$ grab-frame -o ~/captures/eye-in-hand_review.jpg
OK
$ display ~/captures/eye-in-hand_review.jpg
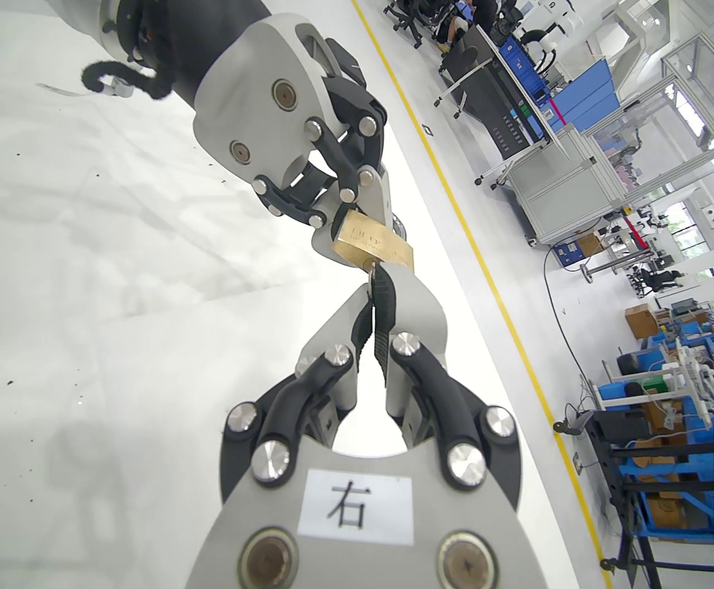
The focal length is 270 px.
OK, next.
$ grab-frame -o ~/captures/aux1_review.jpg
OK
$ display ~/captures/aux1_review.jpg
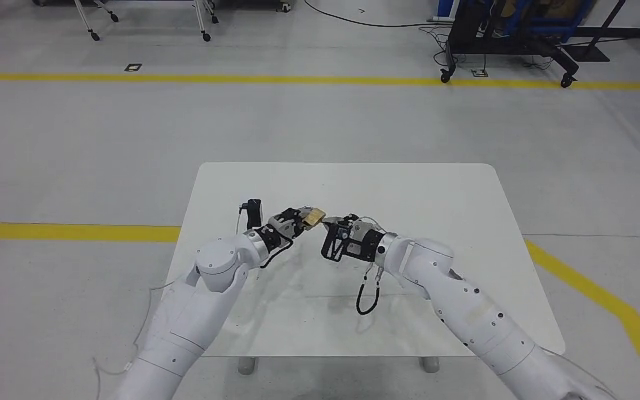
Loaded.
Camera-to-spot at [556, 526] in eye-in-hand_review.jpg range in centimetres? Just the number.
36.2
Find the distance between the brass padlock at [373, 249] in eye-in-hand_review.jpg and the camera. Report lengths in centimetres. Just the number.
14.3
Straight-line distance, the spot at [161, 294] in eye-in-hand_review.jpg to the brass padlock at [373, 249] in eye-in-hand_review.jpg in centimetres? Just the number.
19.5
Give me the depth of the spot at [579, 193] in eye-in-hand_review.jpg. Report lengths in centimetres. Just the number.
249.9
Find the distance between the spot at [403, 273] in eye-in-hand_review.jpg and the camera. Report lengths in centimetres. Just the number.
10.8
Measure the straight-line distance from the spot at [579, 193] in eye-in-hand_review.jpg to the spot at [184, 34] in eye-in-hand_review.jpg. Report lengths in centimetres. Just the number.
334.2
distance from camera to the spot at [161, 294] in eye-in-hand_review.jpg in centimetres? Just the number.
21.7
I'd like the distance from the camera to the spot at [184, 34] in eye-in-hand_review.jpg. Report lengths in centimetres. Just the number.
9.1
